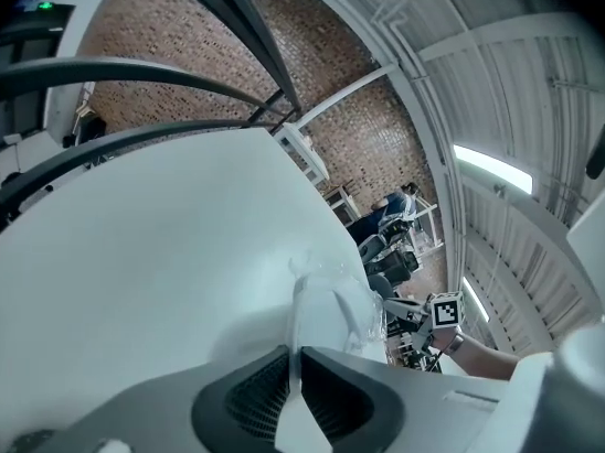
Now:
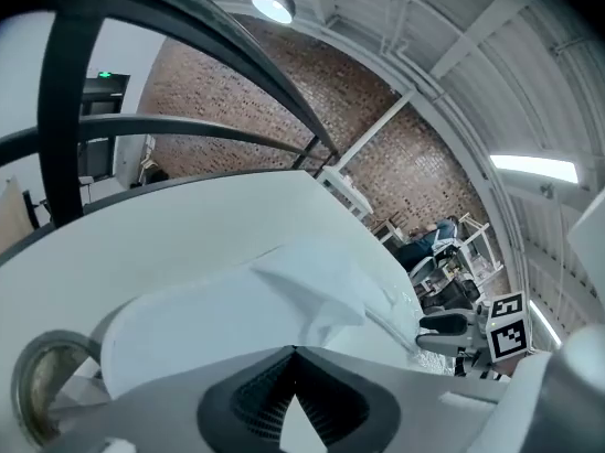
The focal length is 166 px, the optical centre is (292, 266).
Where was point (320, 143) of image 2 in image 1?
[283, 97]
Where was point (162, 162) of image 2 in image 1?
[100, 108]
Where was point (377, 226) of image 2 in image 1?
[330, 191]
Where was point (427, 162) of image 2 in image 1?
[390, 136]
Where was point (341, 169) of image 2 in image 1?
[302, 127]
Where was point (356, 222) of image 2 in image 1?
[315, 194]
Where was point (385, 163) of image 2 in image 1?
[348, 129]
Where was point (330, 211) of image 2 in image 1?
[290, 180]
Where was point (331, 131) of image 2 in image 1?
[297, 86]
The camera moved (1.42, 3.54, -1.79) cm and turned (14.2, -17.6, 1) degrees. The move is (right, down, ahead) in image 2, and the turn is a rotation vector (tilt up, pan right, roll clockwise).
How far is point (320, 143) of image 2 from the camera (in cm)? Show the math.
Same point in image 1: (283, 97)
Lens distortion: too large to triangulate
Depth by eye ≈ 228.2 cm
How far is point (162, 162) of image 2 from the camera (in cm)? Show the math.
Same point in image 1: (100, 108)
Lens distortion: too large to triangulate
Depth by eye ≈ 311.7 cm
